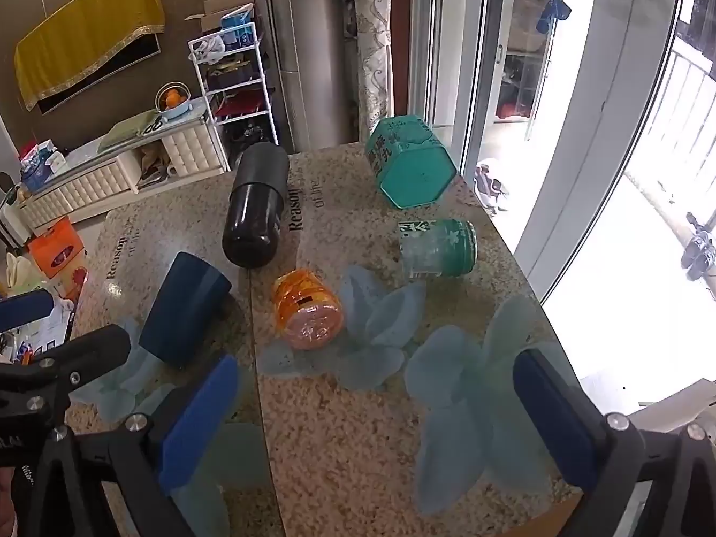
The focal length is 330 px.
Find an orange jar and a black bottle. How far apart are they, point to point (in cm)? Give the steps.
Orange jar: pixel (310, 318), depth ≈ 29.3 cm
Black bottle: pixel (259, 192), depth ≈ 37.9 cm
Gap across the image ≈ 15.8 cm
Depth gap = 37.9 - 29.3 = 8.6 cm
Straight-line distance = sqrt(gap across the image^2 + depth gap^2) = sqrt(15.8^2 + 8.6^2) = 18.0 cm
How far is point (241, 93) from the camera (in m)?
1.579
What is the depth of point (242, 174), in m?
0.398
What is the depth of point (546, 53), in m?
1.362
